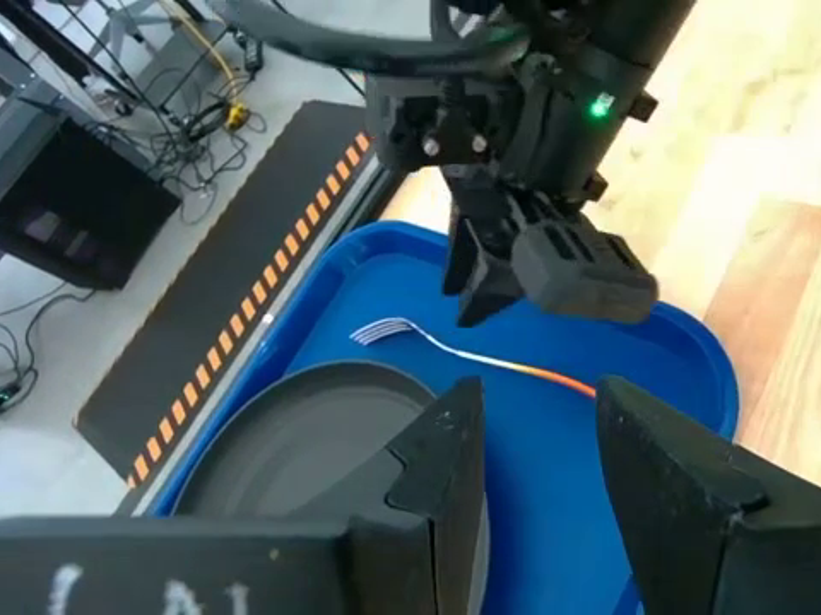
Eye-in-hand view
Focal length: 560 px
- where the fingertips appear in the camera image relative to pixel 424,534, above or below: Above.
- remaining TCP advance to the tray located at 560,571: 6.0 inches.
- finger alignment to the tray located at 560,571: 1.2 inches right / 7.6 inches down.
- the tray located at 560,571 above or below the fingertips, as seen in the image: Below.
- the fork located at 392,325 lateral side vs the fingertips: Left.
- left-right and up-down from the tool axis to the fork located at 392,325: 3.6 inches left / 4.3 inches down.
